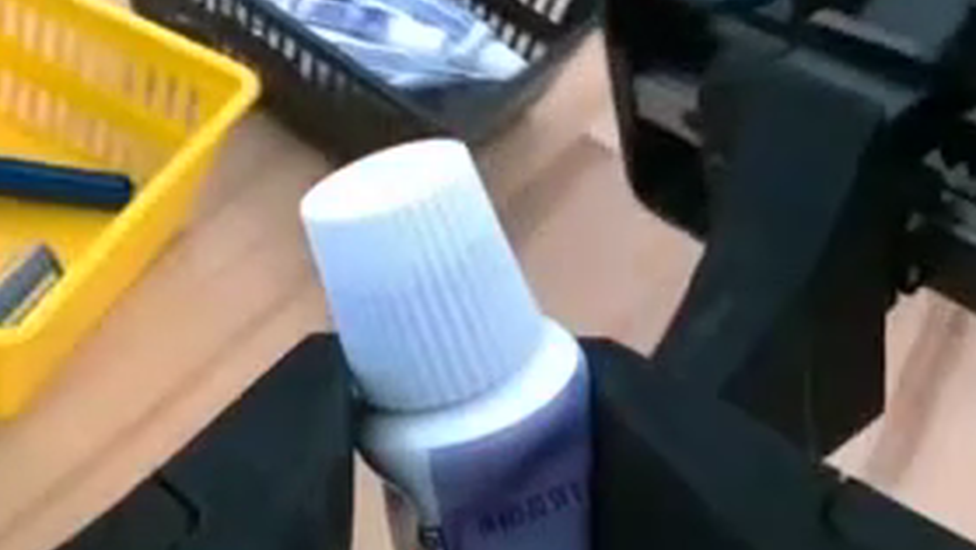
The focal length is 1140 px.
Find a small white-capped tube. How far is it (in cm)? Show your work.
Position in the image: (467, 450)
Edges: (394, 518), (590, 465)
Apparent span = √((590 − 394)² + (518 − 465)²) = 203 px
Real span ≈ 1.7 cm
Depth = focal length × real span / apparent span = 1140 × 1.7 / 203 = 9.5 cm
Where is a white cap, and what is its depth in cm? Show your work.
Position in the image: (407, 243)
Edges: (357, 163), (483, 394)
Apparent span = √((483 − 357)² + (394 − 163)²) = 263 px
Real span ≈ 2.2 cm
Depth = focal length × real span / apparent span = 1140 × 2.2 / 263 = 9.5 cm
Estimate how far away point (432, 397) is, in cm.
9.2
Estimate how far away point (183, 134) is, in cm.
32.9
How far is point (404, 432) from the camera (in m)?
0.092
